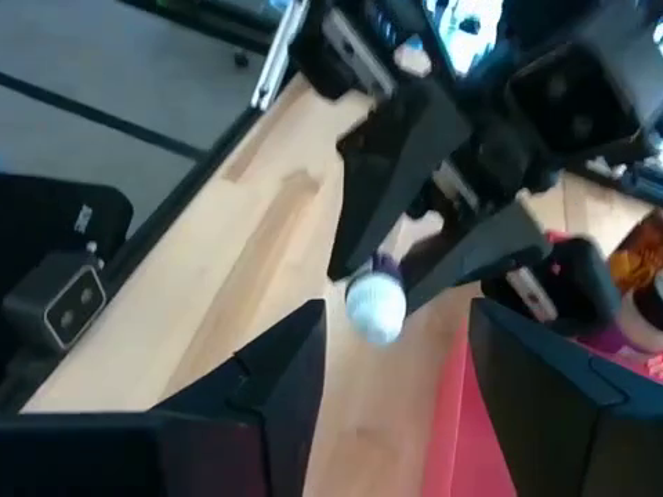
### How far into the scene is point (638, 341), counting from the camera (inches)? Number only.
12.3

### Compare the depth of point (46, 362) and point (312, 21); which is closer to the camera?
point (312, 21)

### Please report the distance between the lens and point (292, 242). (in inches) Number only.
16.0

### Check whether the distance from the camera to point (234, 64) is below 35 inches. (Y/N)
N.

